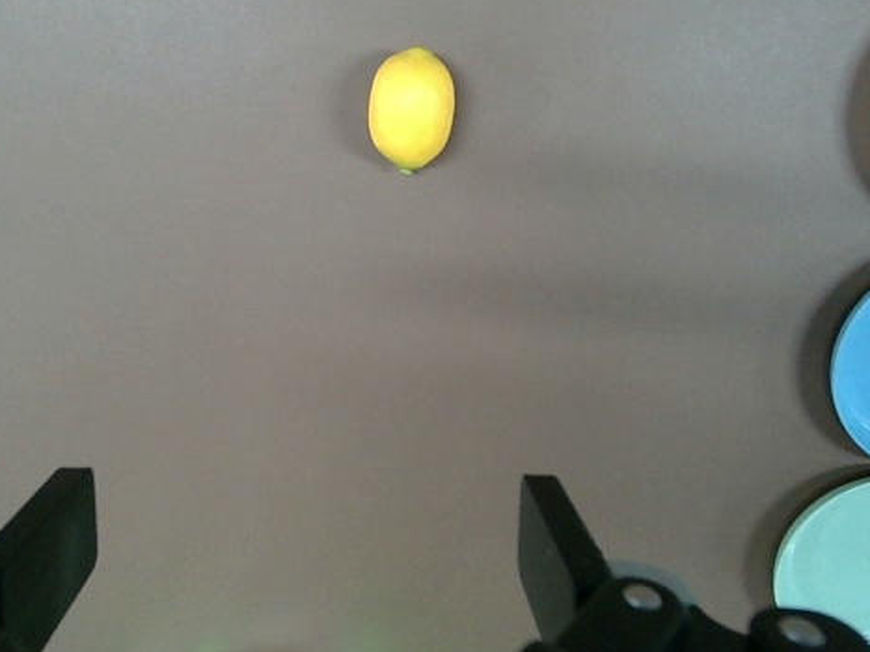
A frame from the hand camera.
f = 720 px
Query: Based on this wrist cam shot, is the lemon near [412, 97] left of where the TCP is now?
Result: no
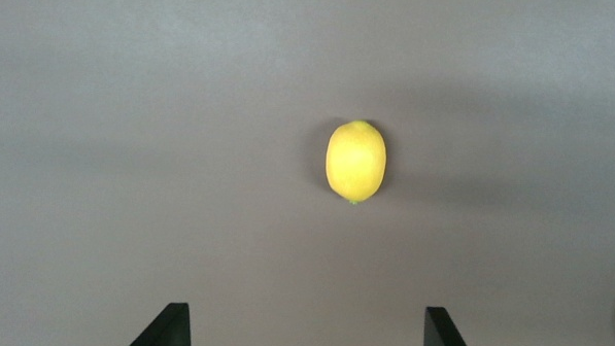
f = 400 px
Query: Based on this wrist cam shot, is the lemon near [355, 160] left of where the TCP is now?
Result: no
